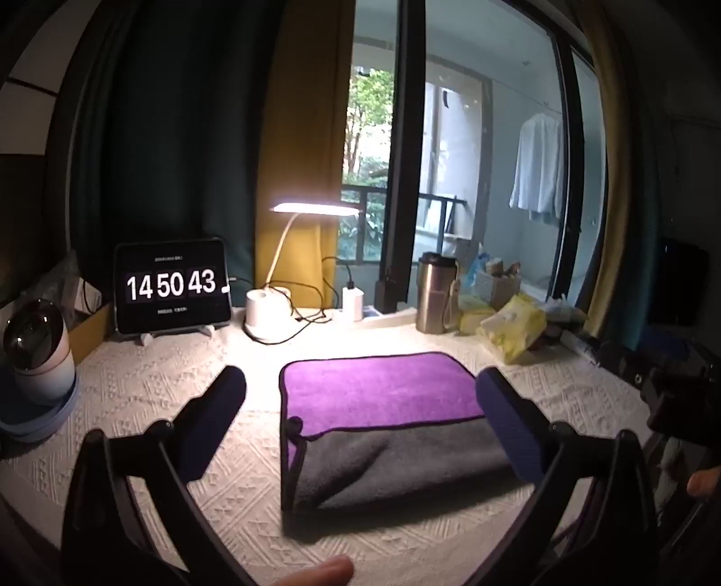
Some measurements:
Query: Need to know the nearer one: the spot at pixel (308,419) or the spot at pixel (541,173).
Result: The spot at pixel (308,419).
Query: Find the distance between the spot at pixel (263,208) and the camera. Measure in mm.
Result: 504 millimeters.
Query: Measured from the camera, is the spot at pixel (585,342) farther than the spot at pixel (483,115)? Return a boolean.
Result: False
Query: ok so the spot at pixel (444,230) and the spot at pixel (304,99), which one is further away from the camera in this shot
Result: The spot at pixel (444,230).
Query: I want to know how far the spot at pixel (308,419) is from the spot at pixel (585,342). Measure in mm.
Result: 600 millimeters.
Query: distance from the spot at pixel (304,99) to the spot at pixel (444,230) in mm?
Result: 2260 millimeters.
